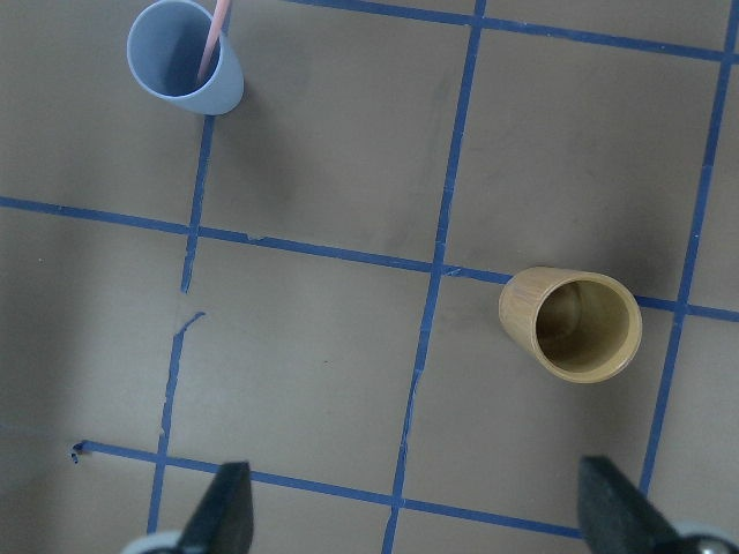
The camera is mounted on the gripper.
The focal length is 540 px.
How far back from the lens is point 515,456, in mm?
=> 535 millimetres.
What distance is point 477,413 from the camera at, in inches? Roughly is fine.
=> 21 inches.
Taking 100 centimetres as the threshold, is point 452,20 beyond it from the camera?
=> No.
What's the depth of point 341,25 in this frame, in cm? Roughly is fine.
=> 52 centimetres.
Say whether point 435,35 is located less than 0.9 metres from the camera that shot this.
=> Yes.
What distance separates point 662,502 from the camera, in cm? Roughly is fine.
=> 53 centimetres.
